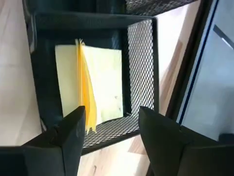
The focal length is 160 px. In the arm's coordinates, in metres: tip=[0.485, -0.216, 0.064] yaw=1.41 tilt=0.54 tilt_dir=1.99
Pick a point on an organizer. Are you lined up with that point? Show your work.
Organizer: at (140, 64)
Going straight down, the gripper lands at: (81, 99)
Offset right in the image ≈ 0.053 m
Offset up in the image ≈ 0.037 m
Image right, in the arm's axes = (cos(yaw), sin(yaw)) = (cos(1.41), sin(1.41)) = (0.160, 0.987)
Image up, in the arm's axes = (-sin(yaw), cos(yaw)) = (-0.987, 0.160)
Move = offset right * image right + offset up * image up = 0.053 * (0.160, 0.987) + 0.037 * (-0.987, 0.160) = (-0.028, 0.058) m
Target = tip + move = (0.485, -0.216) + (-0.028, 0.058) = (0.457, -0.158) m
Length of the move = sqrt((-0.028)^2 + 0.058^2) = 0.064 m
Lined up (within 0.02 m)? 0.064 >= 0.02, so no
